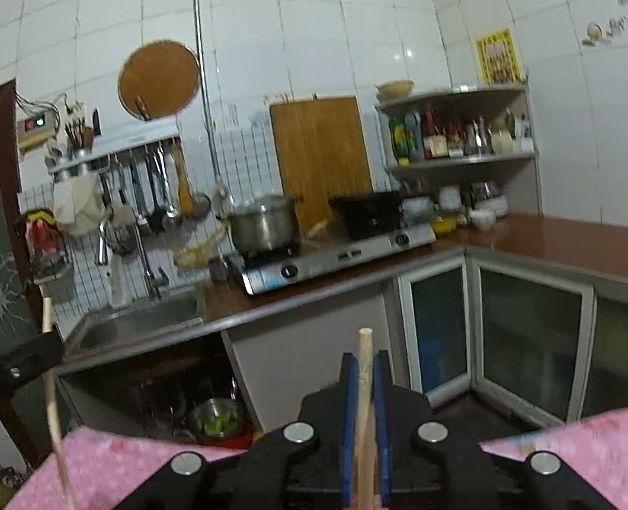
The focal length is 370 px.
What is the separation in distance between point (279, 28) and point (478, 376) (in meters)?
1.82

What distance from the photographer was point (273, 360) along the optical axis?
1.15 m

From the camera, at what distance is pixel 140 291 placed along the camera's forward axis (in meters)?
1.45

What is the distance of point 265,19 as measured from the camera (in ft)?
4.79

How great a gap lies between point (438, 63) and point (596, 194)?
3.768 ft

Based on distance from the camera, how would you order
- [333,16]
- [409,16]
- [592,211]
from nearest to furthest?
1. [592,211]
2. [333,16]
3. [409,16]

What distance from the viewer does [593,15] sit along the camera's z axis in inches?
35.09

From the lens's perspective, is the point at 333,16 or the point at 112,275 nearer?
the point at 112,275

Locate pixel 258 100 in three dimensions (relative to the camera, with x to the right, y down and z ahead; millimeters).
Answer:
(-262, -689, 1522)

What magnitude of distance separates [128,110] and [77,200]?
0.44 metres

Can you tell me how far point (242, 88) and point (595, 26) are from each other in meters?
1.54

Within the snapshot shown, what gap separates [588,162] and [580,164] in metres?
0.05

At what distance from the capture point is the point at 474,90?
139.5 cm

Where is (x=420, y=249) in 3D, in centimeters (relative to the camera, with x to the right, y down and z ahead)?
(38.8, -2.1, 129.6)

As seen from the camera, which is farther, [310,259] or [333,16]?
[333,16]

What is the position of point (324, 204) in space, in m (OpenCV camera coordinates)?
(0.046, -0.231, 1.670)

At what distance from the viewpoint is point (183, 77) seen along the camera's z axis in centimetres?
137.2

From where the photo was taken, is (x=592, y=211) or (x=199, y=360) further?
(x=592, y=211)

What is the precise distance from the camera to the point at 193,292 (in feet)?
4.45

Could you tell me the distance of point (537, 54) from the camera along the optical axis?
124.1cm

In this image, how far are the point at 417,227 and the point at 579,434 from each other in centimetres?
102.7

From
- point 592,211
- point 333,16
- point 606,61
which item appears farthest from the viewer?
point 333,16

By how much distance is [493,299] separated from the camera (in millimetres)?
1225
